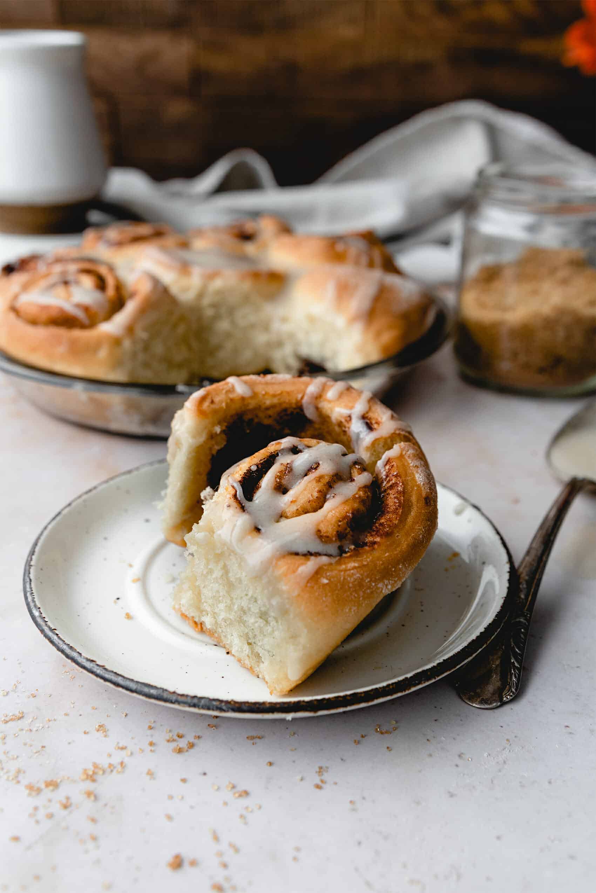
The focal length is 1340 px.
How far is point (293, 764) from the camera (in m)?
0.377
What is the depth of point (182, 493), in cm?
44.8
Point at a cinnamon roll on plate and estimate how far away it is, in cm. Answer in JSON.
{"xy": [292, 517], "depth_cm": 39.7}
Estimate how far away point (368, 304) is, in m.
0.594
